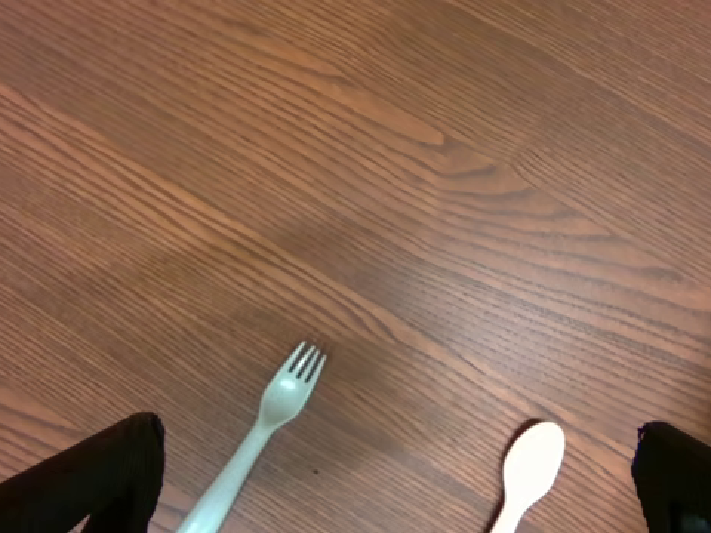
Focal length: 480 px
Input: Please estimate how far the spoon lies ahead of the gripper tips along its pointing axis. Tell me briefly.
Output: It's 149 millimeters.
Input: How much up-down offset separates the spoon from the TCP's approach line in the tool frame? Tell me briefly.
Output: It's 166 millimeters down.
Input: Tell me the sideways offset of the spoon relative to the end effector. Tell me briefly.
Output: Close to 84 millimeters right.
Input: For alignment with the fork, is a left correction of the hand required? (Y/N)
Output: Y.
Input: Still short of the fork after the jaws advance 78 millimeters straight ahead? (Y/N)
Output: Y.
